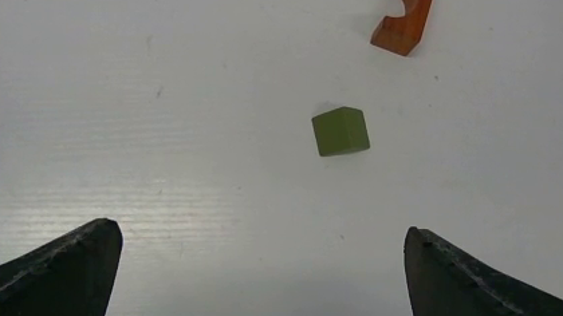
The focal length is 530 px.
(1) Swiping the olive green block at [341, 131] away from the gripper: left or right, from the camera's view?
Solution: right
(2) Would a small move of the gripper to the camera's right take it farther from the reddish-orange arch block at [412, 7]?
Solution: no
